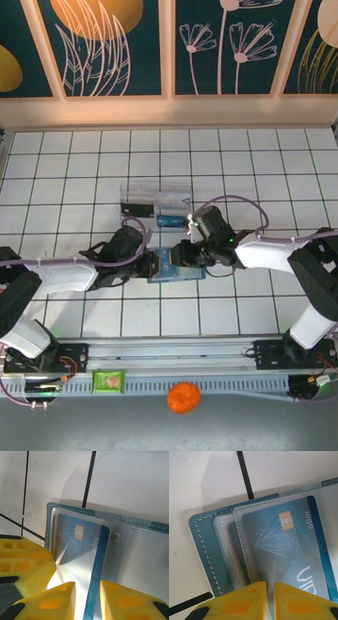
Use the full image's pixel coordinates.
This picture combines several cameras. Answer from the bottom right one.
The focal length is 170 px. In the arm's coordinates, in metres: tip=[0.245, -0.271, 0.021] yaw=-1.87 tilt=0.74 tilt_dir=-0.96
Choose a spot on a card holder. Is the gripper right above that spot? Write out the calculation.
Card holder: at (205, 547)
Going straight down, the gripper lands at: (258, 585)
Offset right in the image ≈ -0.034 m
Offset up in the image ≈ 0.024 m
Image right, in the arm's axes = (cos(yaw), sin(yaw)) = (cos(-1.87), sin(-1.87)) = (-0.295, -0.956)
Image up, in the arm's axes = (-sin(yaw), cos(yaw)) = (0.956, -0.295)
Move = offset right × image right + offset up × image up = -0.034 × (-0.295, -0.956) + 0.024 × (0.956, -0.295) = (0.033, 0.025) m
New position = tip + move = (0.245, -0.271) + (0.033, 0.025) = (0.278, -0.246) m
Distance to move = √(0.033² + 0.025²) = 0.041 m
Lined up (within 0.02 m)? 0.041 ≥ 0.02, so no
